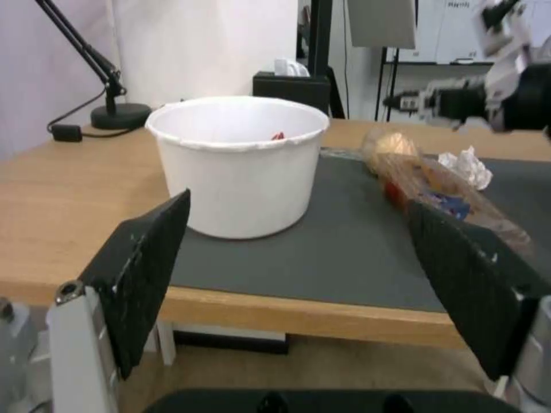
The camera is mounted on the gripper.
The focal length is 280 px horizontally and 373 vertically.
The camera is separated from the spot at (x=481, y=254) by 8.4 centimeters.
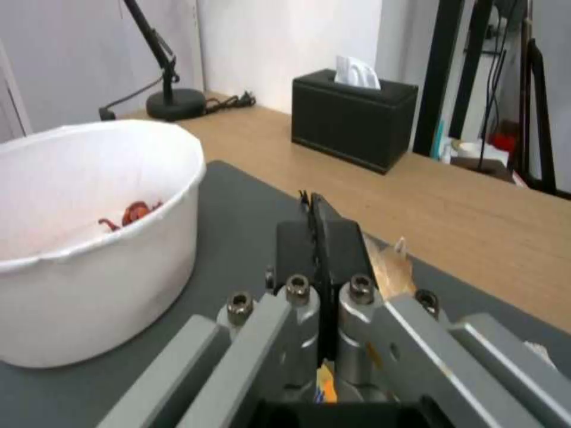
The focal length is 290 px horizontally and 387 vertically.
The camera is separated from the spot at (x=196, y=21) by 81.9 centimeters.
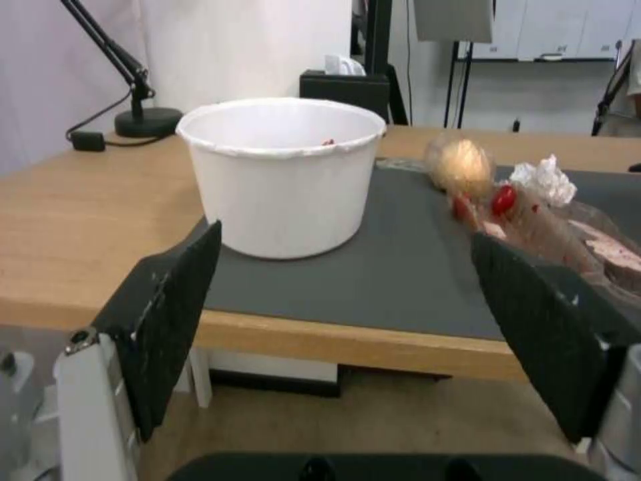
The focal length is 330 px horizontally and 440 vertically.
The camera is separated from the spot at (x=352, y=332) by 29.1 centimeters.
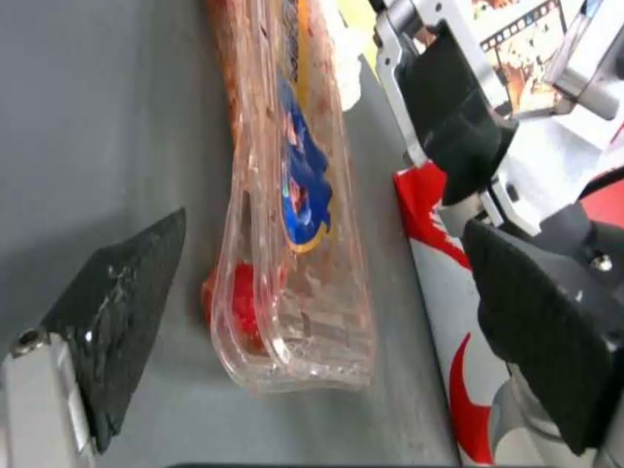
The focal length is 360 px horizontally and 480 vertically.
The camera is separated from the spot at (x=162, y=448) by 11.6 centimeters.
